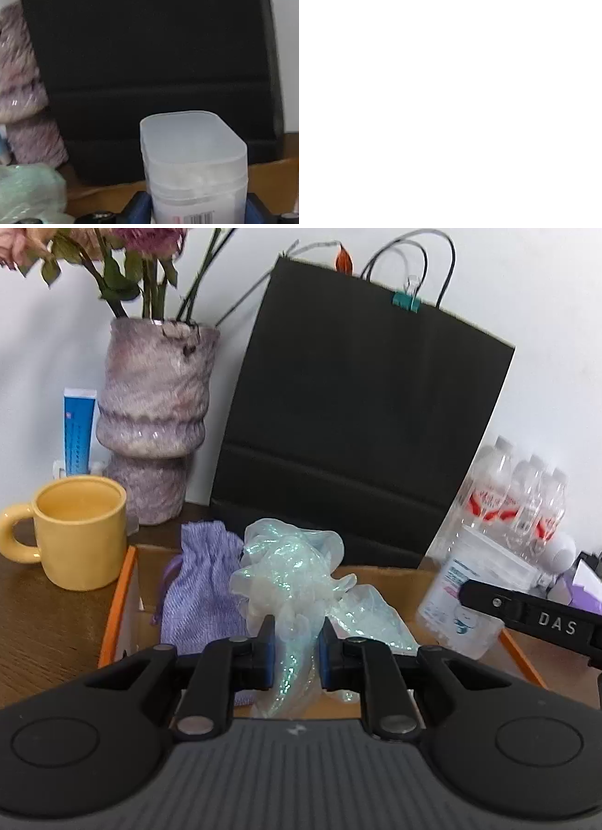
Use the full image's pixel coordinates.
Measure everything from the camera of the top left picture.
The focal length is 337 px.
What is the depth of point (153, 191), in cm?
12.3
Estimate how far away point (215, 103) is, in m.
0.305
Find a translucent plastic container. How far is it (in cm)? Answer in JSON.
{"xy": [196, 200], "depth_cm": 11.9}
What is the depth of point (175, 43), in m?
0.287
